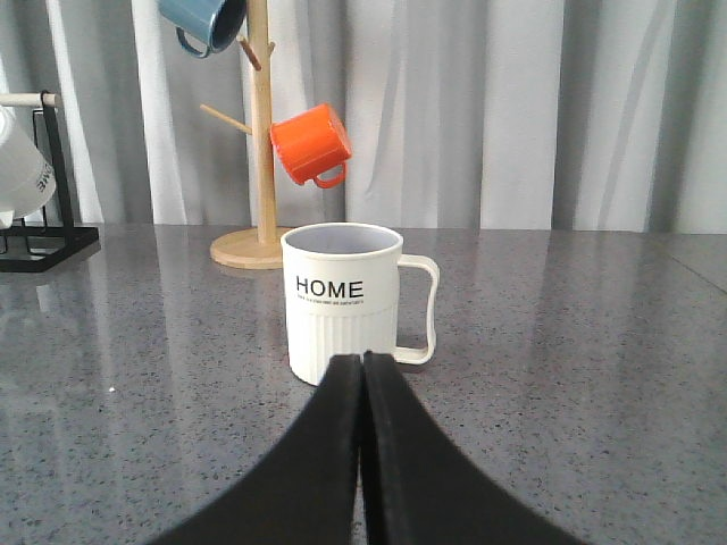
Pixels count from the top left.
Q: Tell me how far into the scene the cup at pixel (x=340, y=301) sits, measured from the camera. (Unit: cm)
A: 35.1 centimeters
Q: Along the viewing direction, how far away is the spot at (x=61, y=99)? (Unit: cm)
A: 75.5 centimeters
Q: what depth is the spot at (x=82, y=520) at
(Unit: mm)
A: 270 millimeters
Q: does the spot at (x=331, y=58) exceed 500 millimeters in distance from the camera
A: Yes
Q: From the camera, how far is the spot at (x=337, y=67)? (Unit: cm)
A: 72.9 centimeters
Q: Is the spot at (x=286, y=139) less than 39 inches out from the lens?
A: Yes
